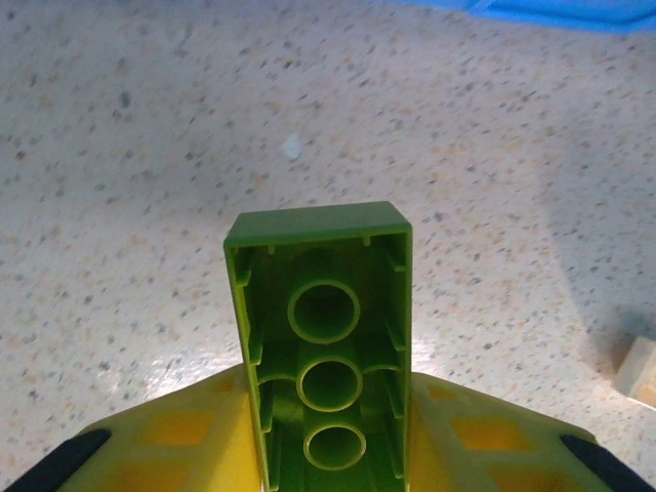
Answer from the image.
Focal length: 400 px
Of the surface at <410, 402> and the surface at <542, 38>, the more remote from the camera is the surface at <542, 38>.
Measured from the camera, the surface at <346, 301> is 8.4 centimeters away.
In terms of distance to the camera, between the surface at <539, 167> and the surface at <378, 373> the larger belongs to the surface at <539, 167>.
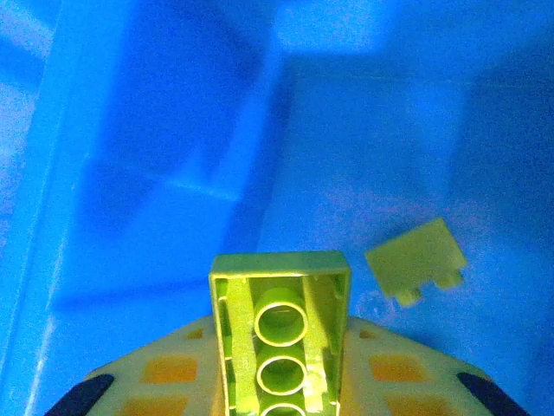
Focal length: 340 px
Of the surface at <299, 393> and the surface at <414, 247>, the more remote from the camera is the surface at <414, 247>.
Measured from the camera, the surface at <516, 356> is 13.5 centimeters away.
In terms of distance to the camera, between the surface at <196, 337> and the surface at <497, 390> the larger belongs to the surface at <196, 337>.
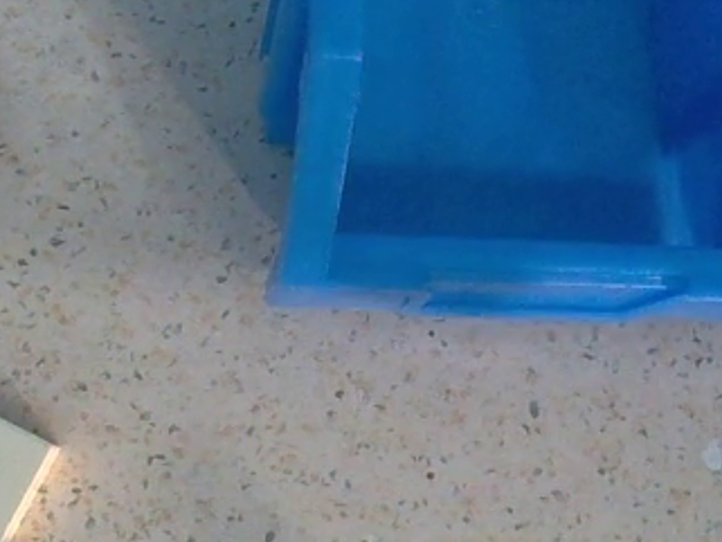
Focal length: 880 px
Of the surface at <361, 37> and the surface at <502, 419>, the more remote from the camera is the surface at <502, 419>.
Measured from the camera, the surface at <630, 120> is 32.0 centimeters away.
